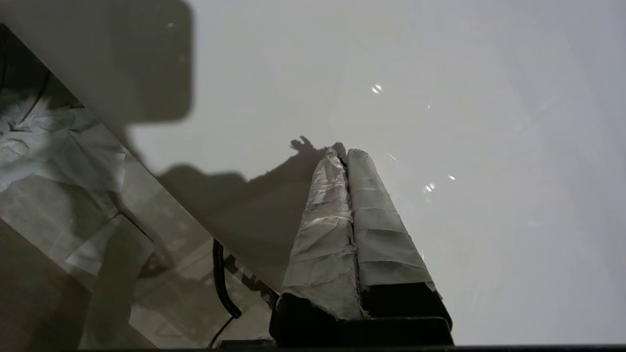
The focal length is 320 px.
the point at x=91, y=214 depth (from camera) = 639 millimetres
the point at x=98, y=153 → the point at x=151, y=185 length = 122 millimetres
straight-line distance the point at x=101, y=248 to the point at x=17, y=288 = 158 millimetres
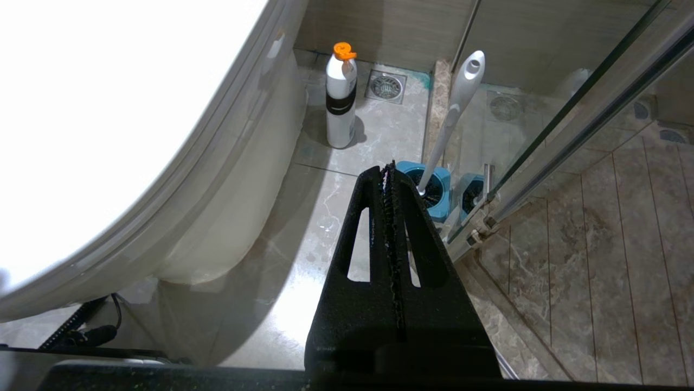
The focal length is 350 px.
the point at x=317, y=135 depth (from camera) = 860 millimetres
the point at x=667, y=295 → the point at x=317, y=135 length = 827 millimetres
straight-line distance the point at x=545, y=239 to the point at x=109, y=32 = 817 millimetres
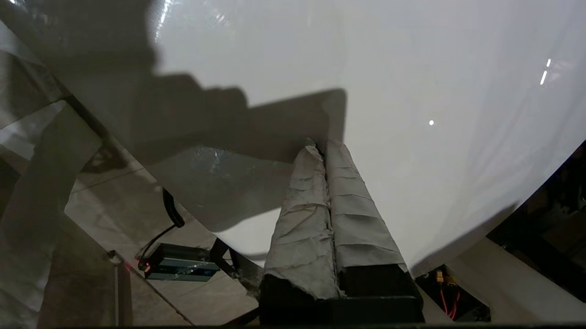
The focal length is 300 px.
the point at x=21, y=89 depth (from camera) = 496 millimetres
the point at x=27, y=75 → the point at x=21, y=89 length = 30 millimetres
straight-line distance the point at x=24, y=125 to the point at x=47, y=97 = 61 millimetres
